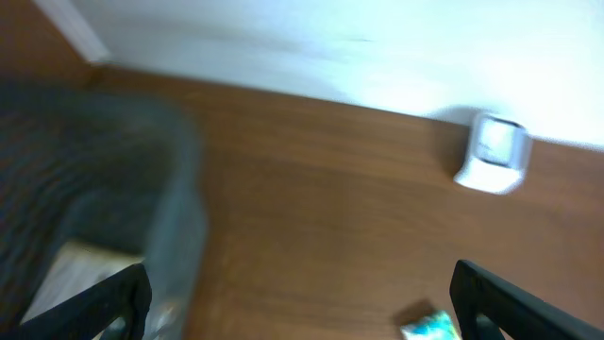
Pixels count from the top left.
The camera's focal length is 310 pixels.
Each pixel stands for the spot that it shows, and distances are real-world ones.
Input: How far does the spot at pixel x=478, y=86 sit from the spot at pixel x=310, y=269? A rough figure will do. Don't use digits.
Output: seventeen inches
Input: What's the 3D distance the spot at pixel x=431, y=144 to the spot at pixel x=398, y=197? A rough figure will do. Don't use digits.
Output: six inches
Input: Taking depth into account, what's the distance between the spot at pixel x=525, y=259 and the spot at pixel x=56, y=226? A rough figure will do. Don't use digits.
Output: thirty-one inches
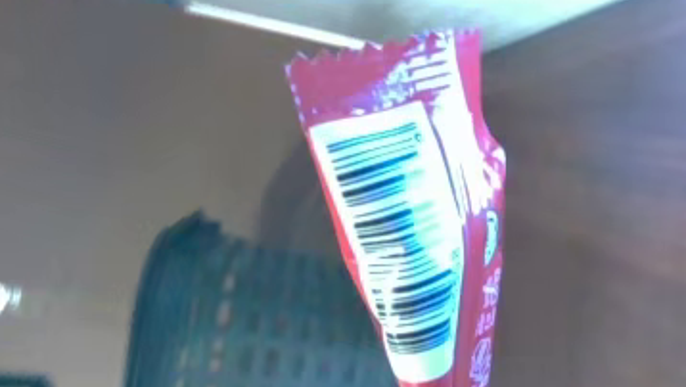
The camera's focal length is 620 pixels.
Input: How far does the spot at pixel x=102, y=35 sit from the spot at pixel x=453, y=14? A rough figure will do. Don't use digits.
Output: nineteen inches
Input: What's the 3D distance the spot at pixel x=570, y=56 to the spot at pixel x=612, y=273? A rough figure will do. Don't use digits.
Output: eight inches
Input: Taking depth into account, what's the distance between the spot at pixel x=642, y=322 and the spot at pixel x=568, y=52? A rough figure will do. Don't use digits.
Output: nine inches
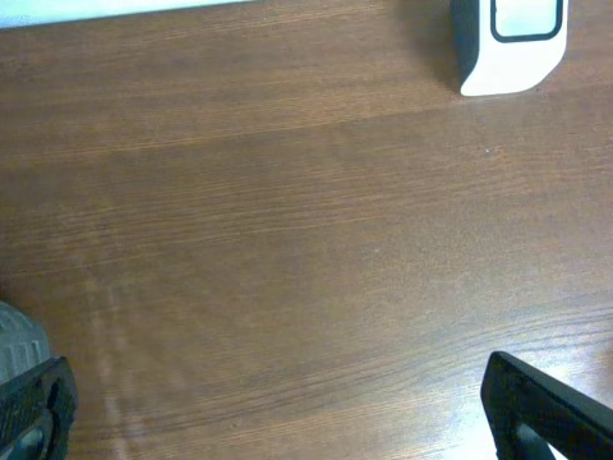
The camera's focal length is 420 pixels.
Input: How far does the spot at pixel x=23, y=427 sit from the spot at pixel x=545, y=321? A rough figure will do. Don't use digits.
Output: nineteen inches
Input: What's the 3D distance the spot at pixel x=56, y=285 to the spot at pixel x=176, y=205? A rough figure will do. Don't use digits.
Output: five inches
Input: Taking depth into account, what's the distance between the spot at pixel x=152, y=84 and the spot at pixel x=10, y=433? A rough figure will do. Don't use digits.
Output: sixteen inches
